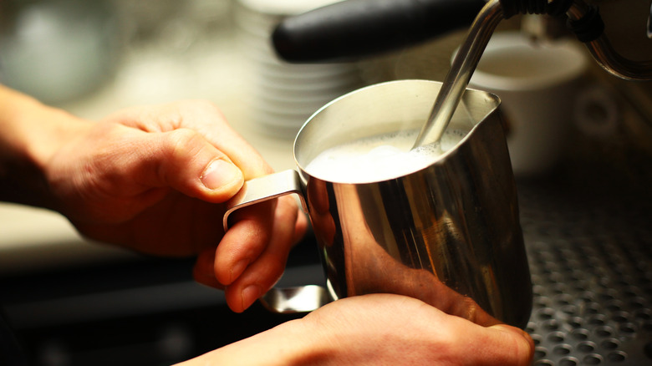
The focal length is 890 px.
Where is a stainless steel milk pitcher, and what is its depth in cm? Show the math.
Pixel: (412, 210)
Endpoints: (297, 135), (530, 283)
Span in the image = sqrt((530 - 297)^2 + (283 - 135)^2) = 276 px
Physical span: about 10.7 cm
Depth = focal length * physical span / span in the image = 890 * 10.7 / 276 = 34.5 cm
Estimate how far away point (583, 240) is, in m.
0.469
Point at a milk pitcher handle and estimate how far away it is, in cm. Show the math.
Pixel: (265, 194)
Endpoints: (262, 177), (300, 311)
Span in the image = sqrt((300 - 262)^2 + (311 - 177)^2) = 139 px
Physical span: about 5.8 cm
Depth = focal length * physical span / span in the image = 890 * 5.8 / 139 = 37.1 cm
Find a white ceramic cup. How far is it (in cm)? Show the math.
Pixel: (533, 95)
Endpoints: (522, 33), (543, 172)
Span in the image = sqrt((543 - 522)^2 + (172 - 33)^2) = 141 px
Physical span: about 8.2 cm
Depth = focal length * physical span / span in the image = 890 * 8.2 / 141 = 51.8 cm
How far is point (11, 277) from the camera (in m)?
0.651
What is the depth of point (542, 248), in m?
0.468
